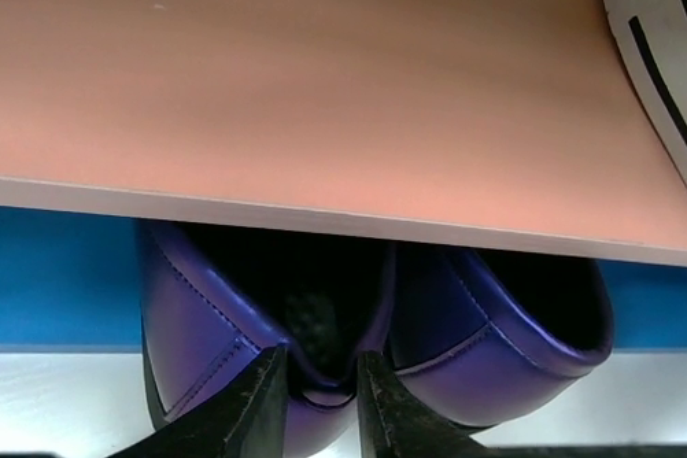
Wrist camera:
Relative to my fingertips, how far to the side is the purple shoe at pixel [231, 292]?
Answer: From here, 0.022 m left.
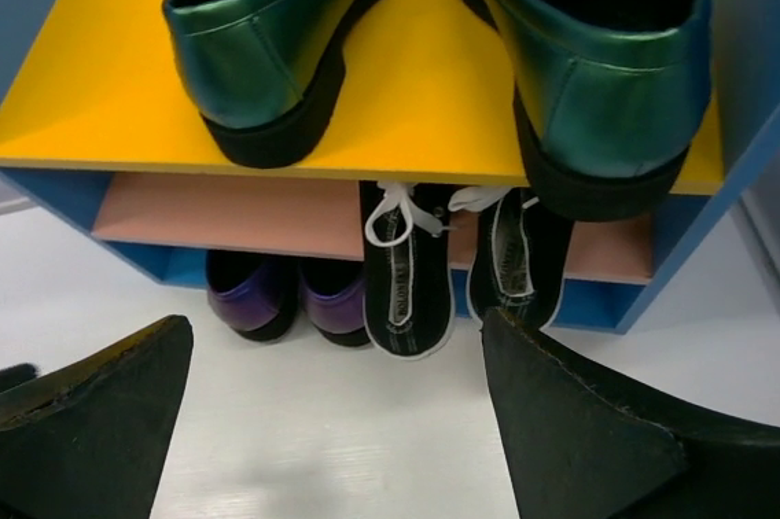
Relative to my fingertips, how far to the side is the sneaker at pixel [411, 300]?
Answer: From here, 0.042 m right.
